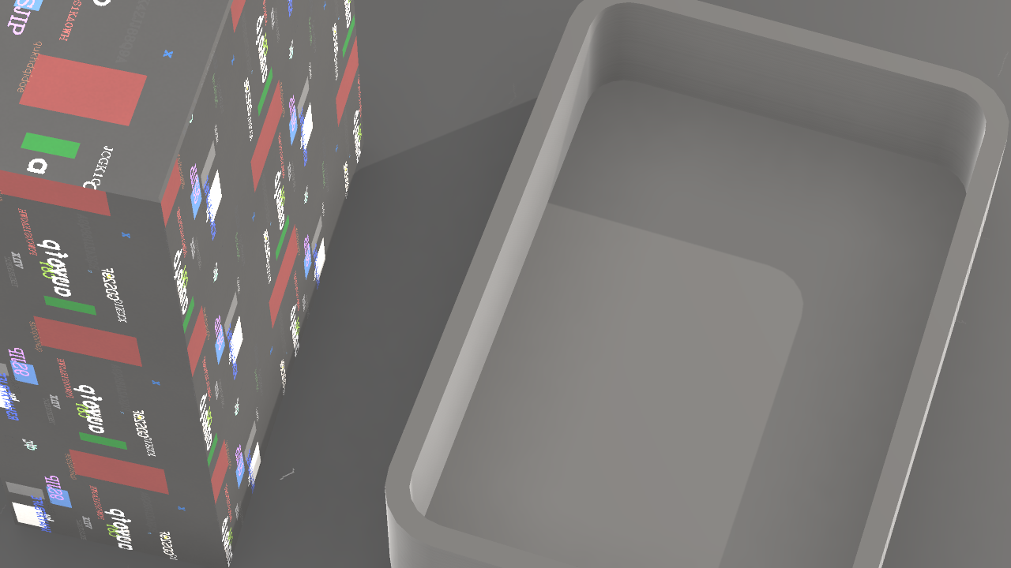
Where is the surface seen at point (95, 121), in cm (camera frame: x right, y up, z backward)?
(-10.1, 4.0, -72.8)

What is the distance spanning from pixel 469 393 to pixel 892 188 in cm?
15.9

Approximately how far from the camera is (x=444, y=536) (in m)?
0.849

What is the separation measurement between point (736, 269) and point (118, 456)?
0.219 metres

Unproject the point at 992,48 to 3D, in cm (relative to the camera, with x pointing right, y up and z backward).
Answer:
(16.5, 8.0, -99.6)

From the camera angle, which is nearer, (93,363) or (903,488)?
(93,363)

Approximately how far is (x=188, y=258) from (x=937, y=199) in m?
0.302

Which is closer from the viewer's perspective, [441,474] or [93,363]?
[93,363]

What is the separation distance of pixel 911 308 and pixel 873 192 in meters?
0.045

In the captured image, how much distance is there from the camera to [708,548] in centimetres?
89.5

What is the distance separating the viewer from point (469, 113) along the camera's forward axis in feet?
3.221

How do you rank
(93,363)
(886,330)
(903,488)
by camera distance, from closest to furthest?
(93,363)
(903,488)
(886,330)

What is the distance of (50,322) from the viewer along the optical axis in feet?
2.569

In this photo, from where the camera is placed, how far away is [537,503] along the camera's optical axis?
0.903 m

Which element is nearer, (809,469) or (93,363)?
(93,363)

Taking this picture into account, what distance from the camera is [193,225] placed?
0.756 metres

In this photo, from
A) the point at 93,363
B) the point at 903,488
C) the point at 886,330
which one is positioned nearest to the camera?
the point at 93,363

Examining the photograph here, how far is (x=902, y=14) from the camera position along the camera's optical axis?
1.003 m

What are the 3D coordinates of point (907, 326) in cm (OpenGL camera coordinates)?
(12.8, -1.4, -93.6)

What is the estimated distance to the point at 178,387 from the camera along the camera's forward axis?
0.798 m

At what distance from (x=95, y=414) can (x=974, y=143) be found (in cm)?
30.1

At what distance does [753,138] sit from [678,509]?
14.0 centimetres

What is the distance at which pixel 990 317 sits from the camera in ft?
3.089
